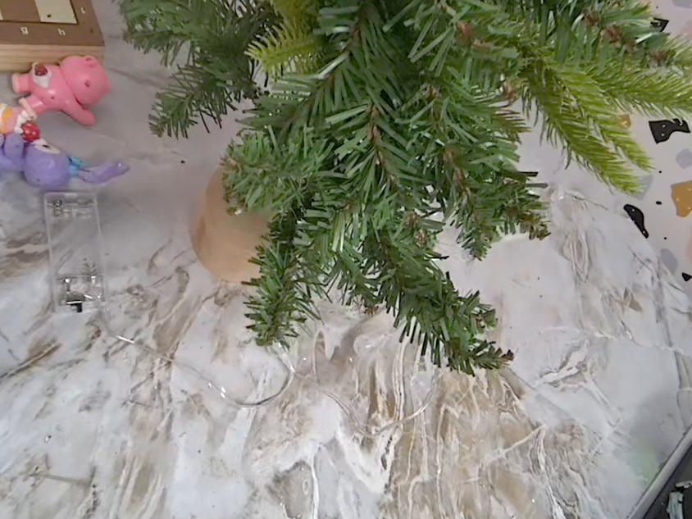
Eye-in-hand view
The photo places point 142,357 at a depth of 14.2 in.
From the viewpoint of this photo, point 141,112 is 17.5 in away.
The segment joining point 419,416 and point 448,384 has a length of 1.7 in.
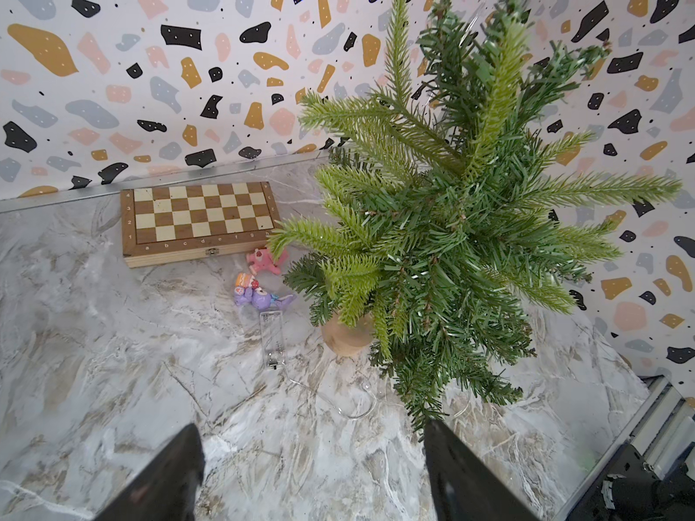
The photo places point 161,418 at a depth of 12.9 in.
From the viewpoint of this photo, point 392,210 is 8.4 in away.
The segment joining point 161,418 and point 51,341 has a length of 6.6 in.
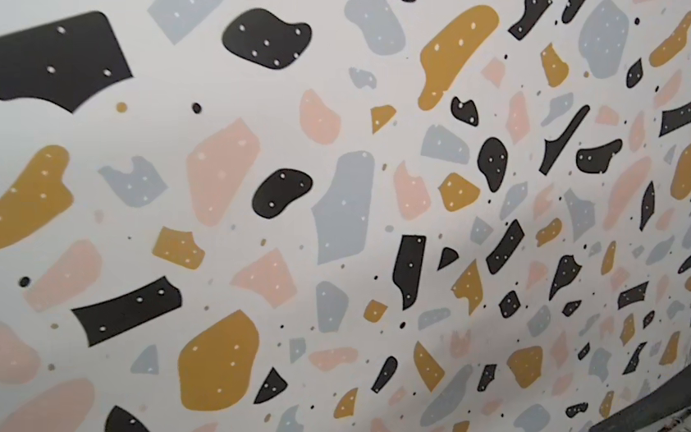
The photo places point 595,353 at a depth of 24.6 in.
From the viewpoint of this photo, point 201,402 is 13.4 in away.
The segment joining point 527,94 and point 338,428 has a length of 10.9 in.
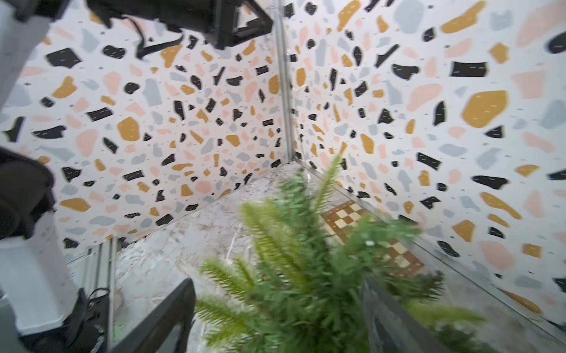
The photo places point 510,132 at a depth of 13.4 in.
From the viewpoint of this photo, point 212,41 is 9.5 in away.
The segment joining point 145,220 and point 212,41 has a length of 26.8 in.
